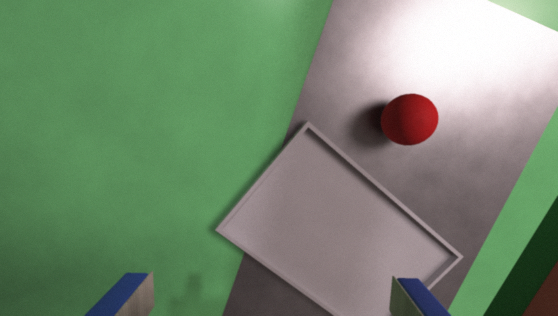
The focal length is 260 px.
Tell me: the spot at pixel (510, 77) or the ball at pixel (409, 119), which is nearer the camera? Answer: The ball at pixel (409, 119)
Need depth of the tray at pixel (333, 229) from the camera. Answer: Roughly 10.0 inches
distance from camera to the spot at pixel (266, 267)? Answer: Roughly 10.3 inches
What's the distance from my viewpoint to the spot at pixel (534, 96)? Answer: Roughly 9.4 inches
